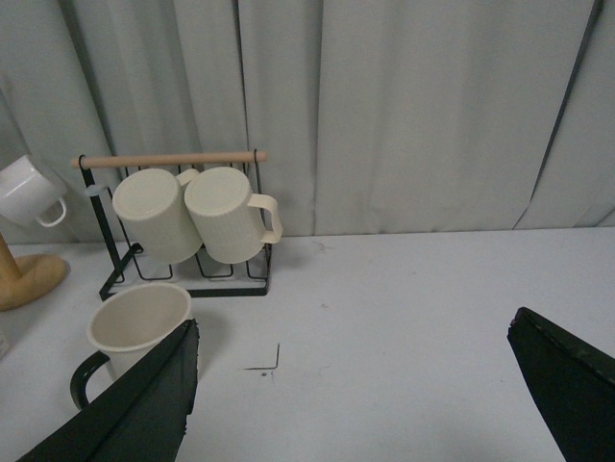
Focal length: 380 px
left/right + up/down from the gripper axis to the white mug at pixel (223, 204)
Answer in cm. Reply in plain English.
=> Go 10.1 centimeters to the left and 10.9 centimeters down.
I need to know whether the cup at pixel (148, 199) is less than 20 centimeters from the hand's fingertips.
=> no
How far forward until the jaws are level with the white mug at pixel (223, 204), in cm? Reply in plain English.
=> The white mug at pixel (223, 204): 30.1 centimeters.
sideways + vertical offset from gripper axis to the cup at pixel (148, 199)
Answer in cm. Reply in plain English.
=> The in-plane displacement from the gripper axis to the cup at pixel (148, 199) amounts to 18.4 centimeters to the left and 10.5 centimeters down.
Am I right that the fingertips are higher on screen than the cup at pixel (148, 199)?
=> No.
